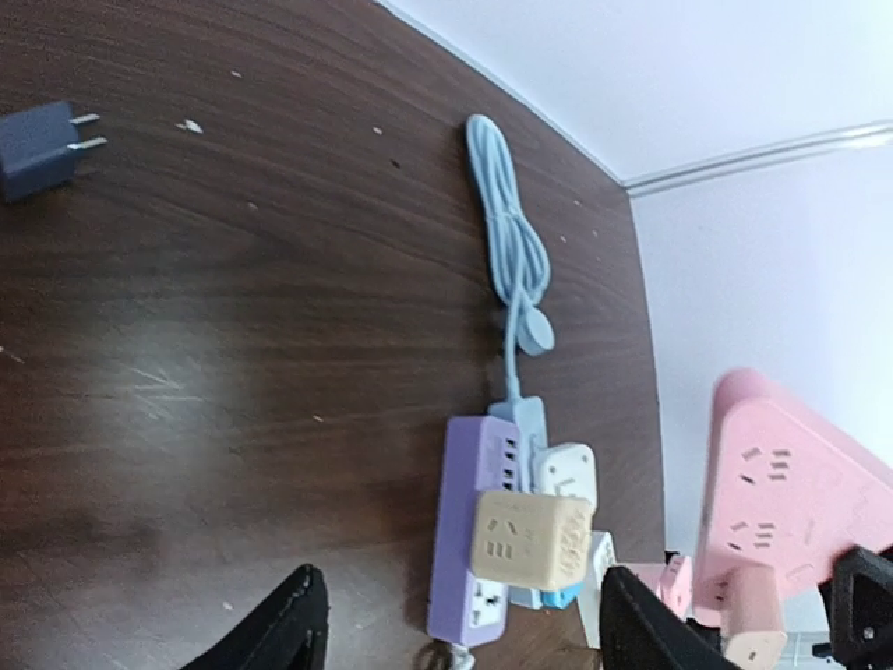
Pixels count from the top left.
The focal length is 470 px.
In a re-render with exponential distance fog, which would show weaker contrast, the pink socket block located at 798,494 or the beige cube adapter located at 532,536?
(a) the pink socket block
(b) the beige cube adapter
b
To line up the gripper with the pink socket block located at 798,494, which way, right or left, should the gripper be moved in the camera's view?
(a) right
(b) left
a
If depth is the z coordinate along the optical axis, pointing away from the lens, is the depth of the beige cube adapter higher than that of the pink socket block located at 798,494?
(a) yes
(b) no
a
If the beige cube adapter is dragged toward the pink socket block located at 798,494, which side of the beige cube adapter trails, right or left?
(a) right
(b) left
b
